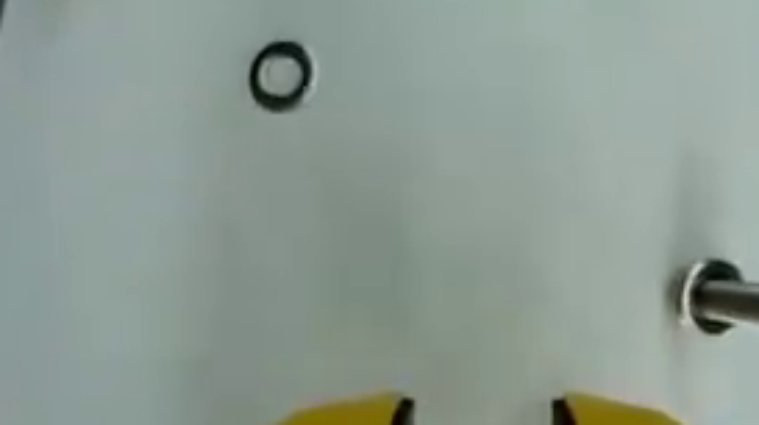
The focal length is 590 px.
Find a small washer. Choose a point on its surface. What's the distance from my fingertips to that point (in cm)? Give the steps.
Where the fingertips would meet: pixel (473, 413), depth ≈ 12.5 cm
Small washer: pixel (284, 62), depth ≈ 15.4 cm
Ahead = object depth - fingertip depth = 15.4 - 12.5 = 2.9 cm
Right of the fingertips ≈ -5.0 cm
Down from the fingertips ≈ -8.4 cm
Distance = √(ahead² + right² + down²) = √(2.9² + (-5.0)² + (-8.4)²) = 10.2 cm
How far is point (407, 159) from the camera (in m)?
0.15
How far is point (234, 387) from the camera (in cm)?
13.9
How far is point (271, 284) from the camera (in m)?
0.14
